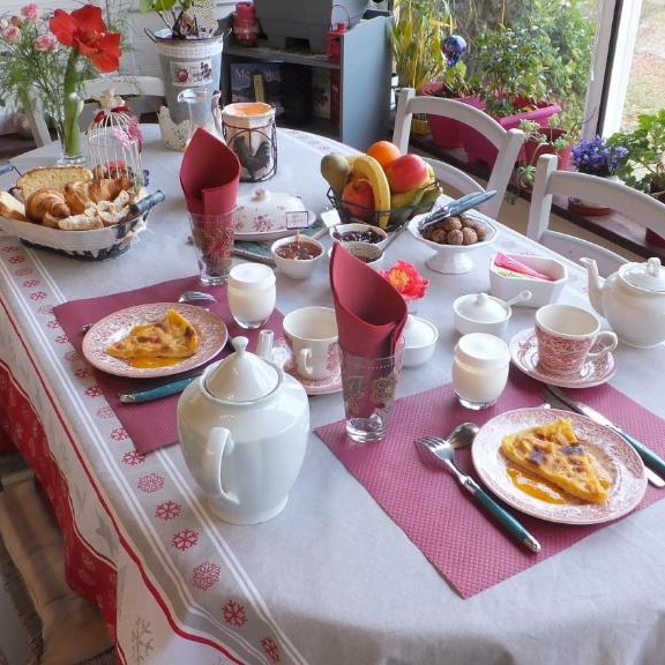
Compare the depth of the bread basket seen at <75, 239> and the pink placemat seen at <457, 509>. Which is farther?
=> The bread basket is further away.
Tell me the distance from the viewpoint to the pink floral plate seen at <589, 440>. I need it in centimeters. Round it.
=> The depth is 117 cm.
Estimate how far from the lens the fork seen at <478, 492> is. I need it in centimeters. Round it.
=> It's about 109 cm away.
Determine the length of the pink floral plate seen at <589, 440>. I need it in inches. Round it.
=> It's about 8 in long.
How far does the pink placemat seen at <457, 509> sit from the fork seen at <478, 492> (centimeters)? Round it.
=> About 3 cm apart.
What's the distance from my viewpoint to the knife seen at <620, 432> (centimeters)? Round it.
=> I'd say 119 cm.
